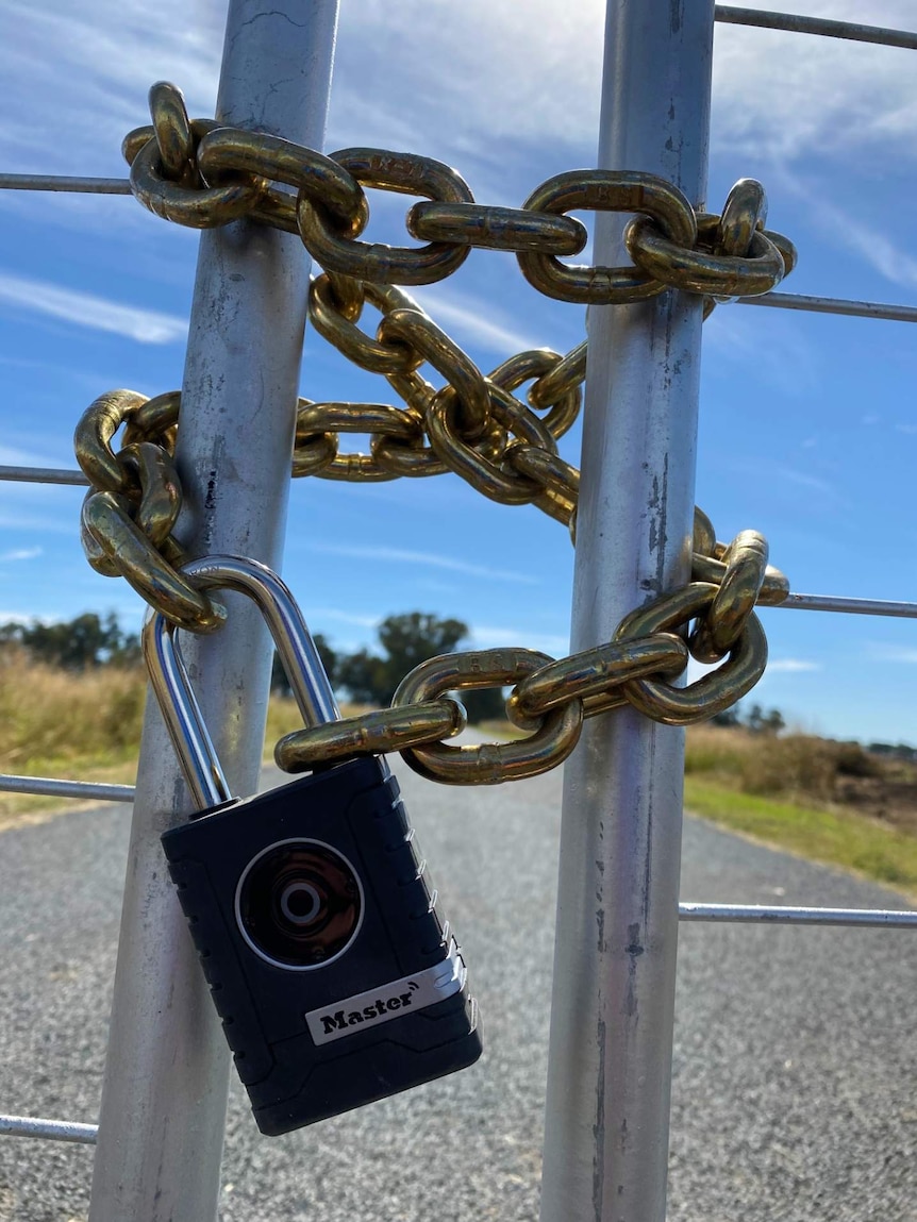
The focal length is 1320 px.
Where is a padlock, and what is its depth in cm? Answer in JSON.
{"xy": [310, 903], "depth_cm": 30.8}
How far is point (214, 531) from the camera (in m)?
0.34
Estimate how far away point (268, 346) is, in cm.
34.9
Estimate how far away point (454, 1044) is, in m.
0.31
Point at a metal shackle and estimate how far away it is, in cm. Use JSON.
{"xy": [183, 690], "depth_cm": 32.2}
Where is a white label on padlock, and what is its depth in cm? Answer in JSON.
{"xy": [389, 1000], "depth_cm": 30.5}
